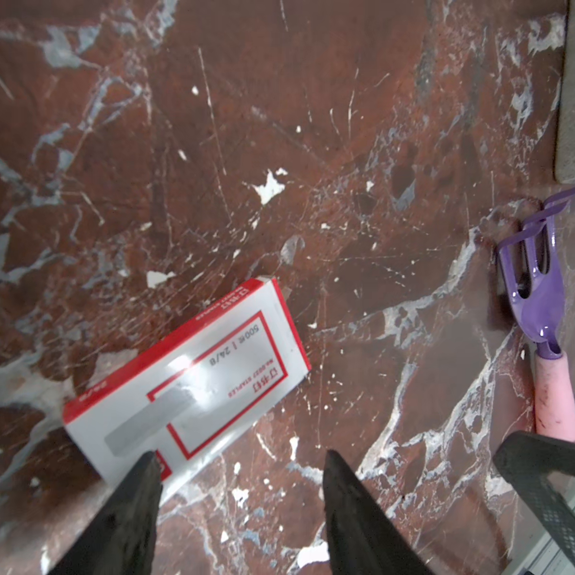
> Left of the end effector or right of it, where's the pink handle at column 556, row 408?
right
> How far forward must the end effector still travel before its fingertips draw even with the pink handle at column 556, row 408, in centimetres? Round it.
11cm
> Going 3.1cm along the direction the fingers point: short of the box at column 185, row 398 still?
no
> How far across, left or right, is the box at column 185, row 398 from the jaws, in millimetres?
left: 16mm
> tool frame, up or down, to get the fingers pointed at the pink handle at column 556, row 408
down
